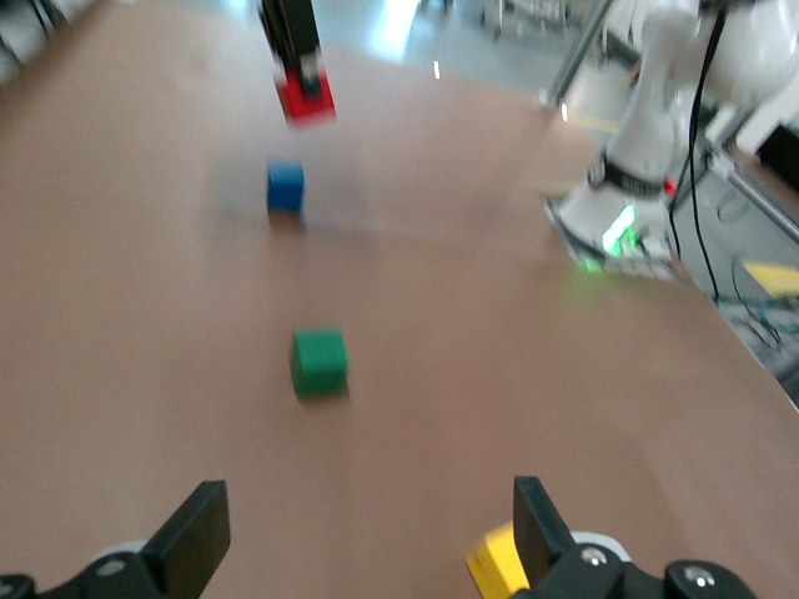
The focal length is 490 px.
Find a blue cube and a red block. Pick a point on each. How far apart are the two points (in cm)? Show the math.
Blue cube: pixel (285, 186), depth ≈ 66.5 cm
Red block: pixel (303, 101), depth ≈ 55.2 cm
Difference in the image plane ≈ 8.5 cm
Depth difference = 66.5 - 55.2 = 11.3 cm
Distance = √(difference in the image plane² + depth difference²) = √(8.5² + 11.3²) = 14.1 cm
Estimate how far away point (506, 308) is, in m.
0.699
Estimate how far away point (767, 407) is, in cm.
70.7
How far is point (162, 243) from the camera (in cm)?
59.9
